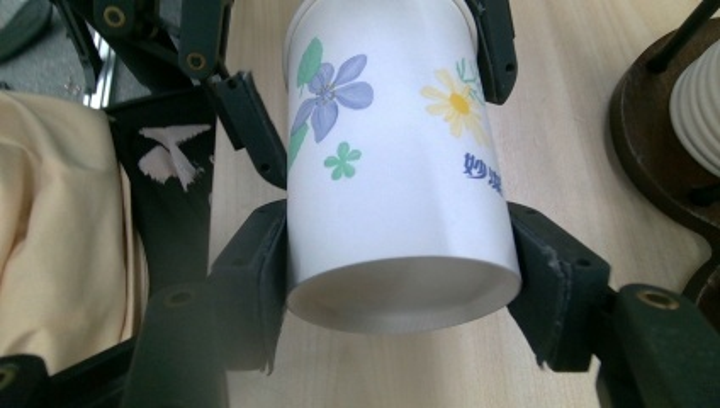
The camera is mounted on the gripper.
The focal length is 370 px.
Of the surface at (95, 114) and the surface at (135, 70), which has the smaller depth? The surface at (95, 114)
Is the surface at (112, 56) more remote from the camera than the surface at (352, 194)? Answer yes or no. Yes
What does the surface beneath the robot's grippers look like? It is a light surface with a wood-grain look.
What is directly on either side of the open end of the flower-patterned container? A dark gripper jaw is on each side of it.
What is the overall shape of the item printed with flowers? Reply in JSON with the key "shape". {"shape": "cylinder"}
